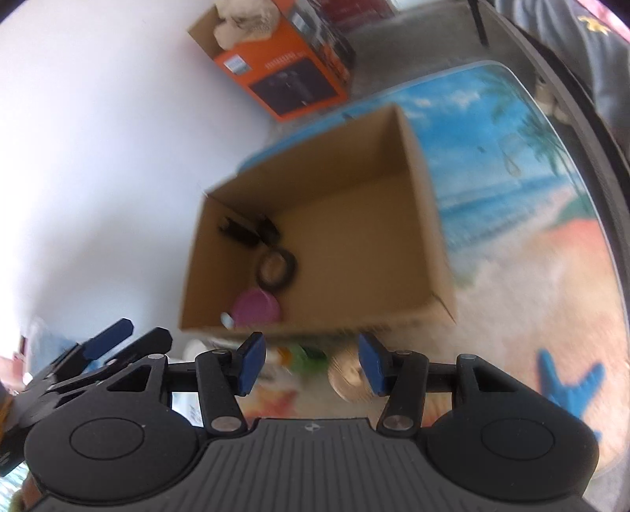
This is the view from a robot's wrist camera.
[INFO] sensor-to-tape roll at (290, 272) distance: 39.0 cm
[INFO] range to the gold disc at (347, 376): 26.3 cm
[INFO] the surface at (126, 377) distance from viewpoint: 6.7 cm
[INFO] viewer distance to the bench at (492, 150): 28.9 cm
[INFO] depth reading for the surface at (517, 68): 70.7 cm
